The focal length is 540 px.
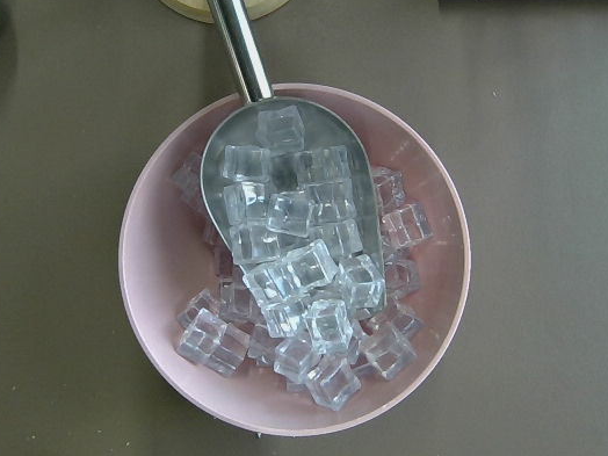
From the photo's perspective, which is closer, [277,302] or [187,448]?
[277,302]

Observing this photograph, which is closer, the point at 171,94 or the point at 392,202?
the point at 392,202

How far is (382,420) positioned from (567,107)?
26.6 cm

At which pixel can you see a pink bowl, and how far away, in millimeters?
(158, 283), 338 millimeters

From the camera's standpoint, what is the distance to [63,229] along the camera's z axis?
15.95 inches

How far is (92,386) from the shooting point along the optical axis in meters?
0.398

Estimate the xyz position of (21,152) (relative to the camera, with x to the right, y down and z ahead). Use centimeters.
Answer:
(-22.0, -5.9, 40.9)

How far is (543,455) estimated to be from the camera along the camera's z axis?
1.276ft

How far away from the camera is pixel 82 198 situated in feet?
1.333

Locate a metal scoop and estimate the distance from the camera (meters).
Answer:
[228, 16], 0.279 meters

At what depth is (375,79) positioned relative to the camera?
0.406 meters

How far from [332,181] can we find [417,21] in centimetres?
17.5

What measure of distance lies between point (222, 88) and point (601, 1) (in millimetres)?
290

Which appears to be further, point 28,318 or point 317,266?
point 28,318

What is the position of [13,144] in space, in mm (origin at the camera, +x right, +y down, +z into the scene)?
(-227, -65, 410)

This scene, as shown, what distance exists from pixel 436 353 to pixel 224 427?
18.1cm

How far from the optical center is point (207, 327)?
331 mm

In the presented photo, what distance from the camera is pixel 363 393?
1.050ft

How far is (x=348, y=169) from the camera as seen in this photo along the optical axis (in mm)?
311
